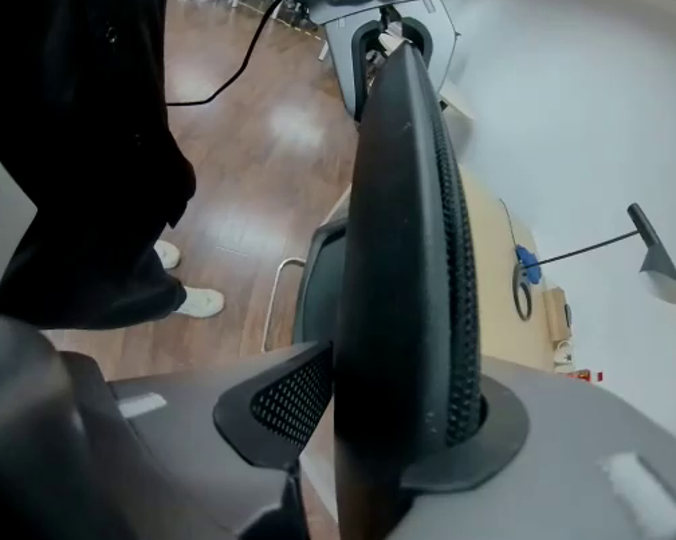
the point at (247, 118) range from camera:
111.9 centimetres
3D distance between the point at (195, 170) and the point at (247, 118):
54.7 centimetres
est. distance the point at (499, 275) to the point at (263, 115):
166.2 centimetres
the point at (203, 145) camera depth:
96.4 centimetres
depth at the point at (195, 170):
92.5 centimetres
